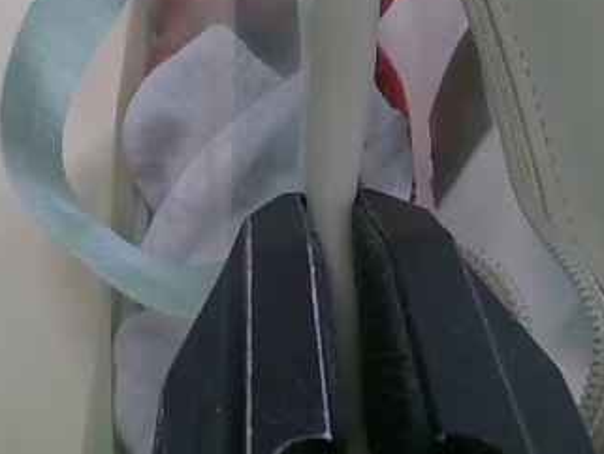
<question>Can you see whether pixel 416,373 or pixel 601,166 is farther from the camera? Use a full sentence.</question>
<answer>Comparing pixel 601,166 and pixel 416,373, the more distant object is pixel 601,166.</answer>
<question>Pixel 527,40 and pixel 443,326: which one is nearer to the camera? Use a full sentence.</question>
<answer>Looking at pixel 527,40 and pixel 443,326, what sits nearer the lens is pixel 443,326.</answer>
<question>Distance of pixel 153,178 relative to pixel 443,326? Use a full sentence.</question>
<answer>Measured point to point, pixel 443,326 and pixel 153,178 are 16.4 cm apart.</answer>
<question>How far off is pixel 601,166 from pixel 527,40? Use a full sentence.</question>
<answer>The 3D distance between pixel 527,40 and pixel 601,166 comes to 2.6 cm.</answer>
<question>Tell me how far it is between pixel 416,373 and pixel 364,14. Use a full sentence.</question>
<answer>Measured point to point, pixel 416,373 and pixel 364,14 are 5.2 cm apart.</answer>
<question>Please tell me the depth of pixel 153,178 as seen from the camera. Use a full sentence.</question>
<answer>Pixel 153,178 appears at a camera distance of 21.9 cm.</answer>
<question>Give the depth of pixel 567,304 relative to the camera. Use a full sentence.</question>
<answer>The camera depth at pixel 567,304 is 9.9 cm.</answer>
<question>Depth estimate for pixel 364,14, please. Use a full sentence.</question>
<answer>The distance from the camera to pixel 364,14 is 9.7 cm.</answer>
